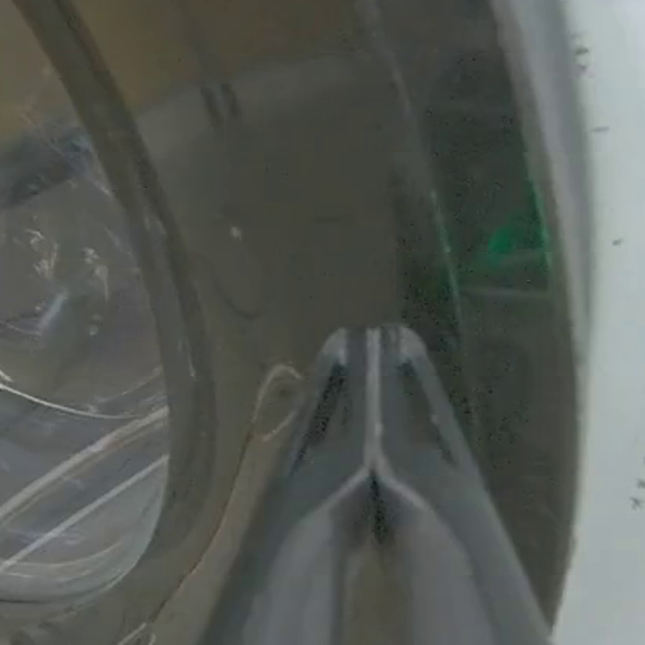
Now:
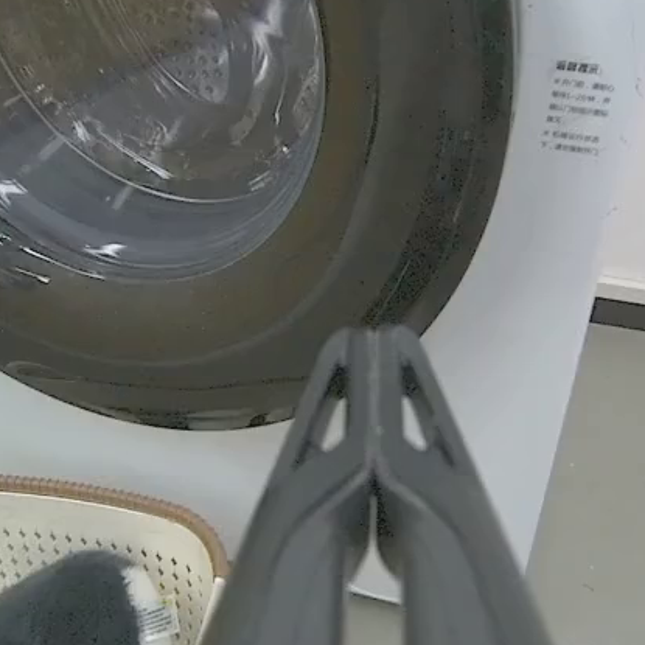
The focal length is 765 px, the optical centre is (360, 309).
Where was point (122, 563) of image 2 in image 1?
out of view
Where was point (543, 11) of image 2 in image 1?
out of view
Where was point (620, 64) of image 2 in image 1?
out of view
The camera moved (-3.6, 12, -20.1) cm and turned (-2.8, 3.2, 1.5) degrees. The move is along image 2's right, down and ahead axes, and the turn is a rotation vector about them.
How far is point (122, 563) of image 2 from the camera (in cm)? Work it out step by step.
In image 1: out of view, so can't triangulate
Depth by eye ≈ 56.5 cm
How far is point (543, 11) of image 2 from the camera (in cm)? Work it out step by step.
In image 1: out of view, so can't triangulate
Depth by eye ≈ 35.7 cm
